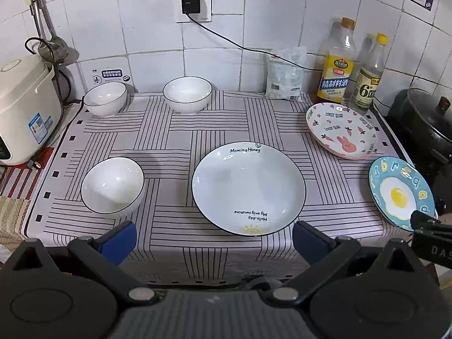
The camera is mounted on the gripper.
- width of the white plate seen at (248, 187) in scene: 7.9 in
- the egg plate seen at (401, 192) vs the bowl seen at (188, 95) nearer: The egg plate
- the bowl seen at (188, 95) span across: 4.5 in
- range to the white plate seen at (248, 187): 17.6 in
